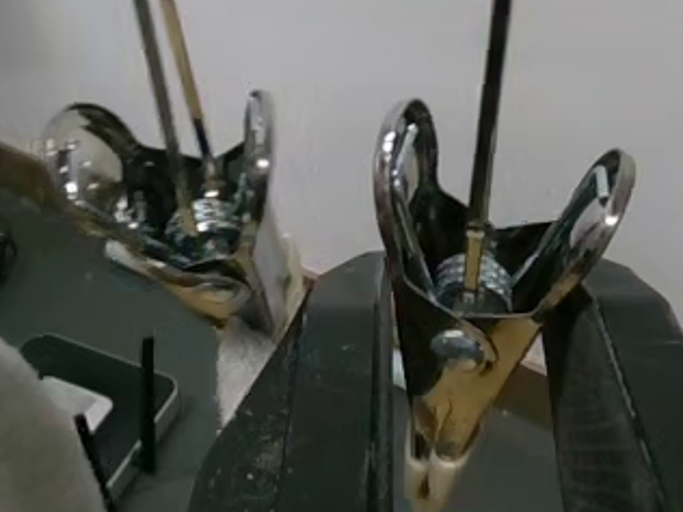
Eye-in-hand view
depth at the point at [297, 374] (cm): 7.6
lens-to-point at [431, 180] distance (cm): 9.8
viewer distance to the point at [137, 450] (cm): 101.8
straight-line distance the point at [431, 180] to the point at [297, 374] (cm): 3.3
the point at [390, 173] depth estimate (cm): 9.6
